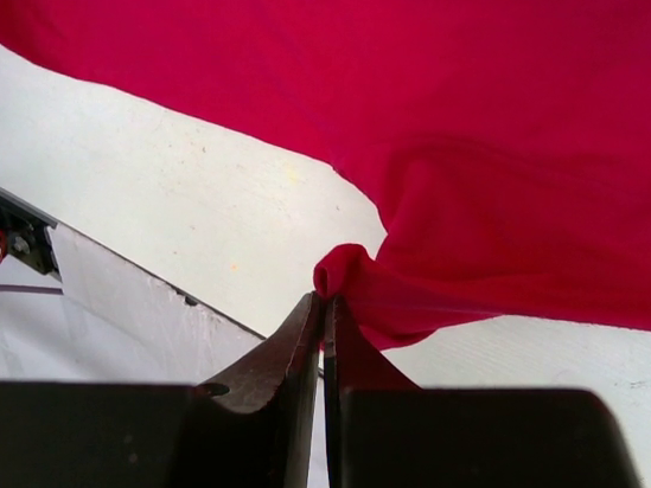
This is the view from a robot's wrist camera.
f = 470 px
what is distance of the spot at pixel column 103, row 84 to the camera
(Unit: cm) 30.9 centimetres
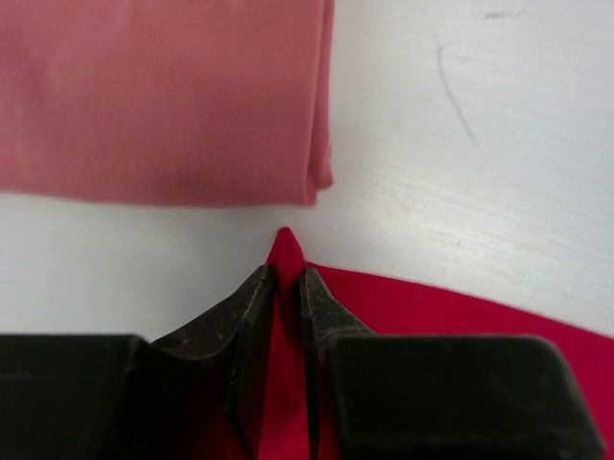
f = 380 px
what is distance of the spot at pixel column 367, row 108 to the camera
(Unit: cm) 14.5 centimetres
